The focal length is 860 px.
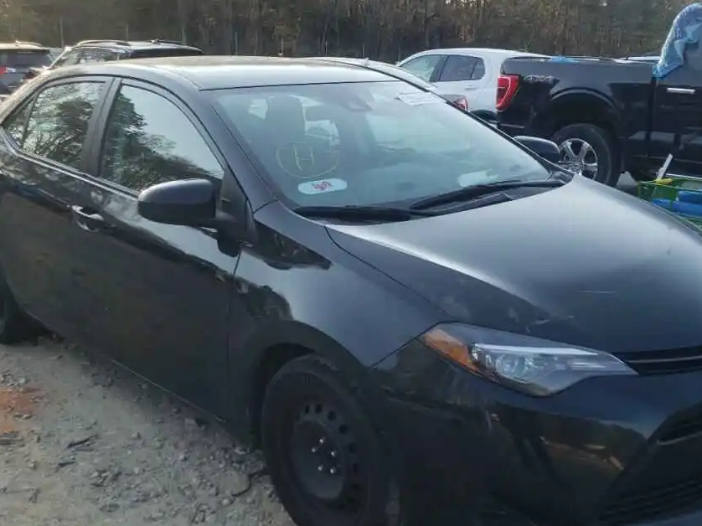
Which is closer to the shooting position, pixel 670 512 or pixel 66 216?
pixel 670 512

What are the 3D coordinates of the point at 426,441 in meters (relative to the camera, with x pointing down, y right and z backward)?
(0.51, 0.22, -2.44)

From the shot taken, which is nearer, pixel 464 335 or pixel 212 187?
pixel 464 335

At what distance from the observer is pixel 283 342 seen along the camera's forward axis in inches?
112

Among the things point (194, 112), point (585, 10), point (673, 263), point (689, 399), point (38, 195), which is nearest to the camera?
point (689, 399)

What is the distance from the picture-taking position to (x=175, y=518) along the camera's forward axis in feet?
10.5

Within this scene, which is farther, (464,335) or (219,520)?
(219,520)

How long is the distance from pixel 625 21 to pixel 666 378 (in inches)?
2053

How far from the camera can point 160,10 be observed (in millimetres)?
37177

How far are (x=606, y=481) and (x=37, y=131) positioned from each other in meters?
3.40

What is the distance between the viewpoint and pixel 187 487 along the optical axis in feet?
11.2

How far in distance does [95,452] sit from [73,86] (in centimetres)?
179

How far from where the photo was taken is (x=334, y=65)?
422 cm

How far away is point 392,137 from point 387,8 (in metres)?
39.2

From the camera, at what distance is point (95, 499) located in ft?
11.1

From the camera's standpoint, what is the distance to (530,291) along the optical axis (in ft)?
8.42

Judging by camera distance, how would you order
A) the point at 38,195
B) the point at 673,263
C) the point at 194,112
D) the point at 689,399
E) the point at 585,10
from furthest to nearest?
the point at 585,10 > the point at 38,195 > the point at 194,112 > the point at 673,263 > the point at 689,399

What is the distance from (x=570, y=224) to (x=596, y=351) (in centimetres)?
81

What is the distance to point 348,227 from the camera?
294 centimetres

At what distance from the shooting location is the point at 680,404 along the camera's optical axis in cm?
233

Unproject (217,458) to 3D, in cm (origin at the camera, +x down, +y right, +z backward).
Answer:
(82, -56, -363)

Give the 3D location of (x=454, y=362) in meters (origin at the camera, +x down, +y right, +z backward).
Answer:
(0.28, 0.29, -2.41)

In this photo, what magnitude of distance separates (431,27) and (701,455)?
42100mm
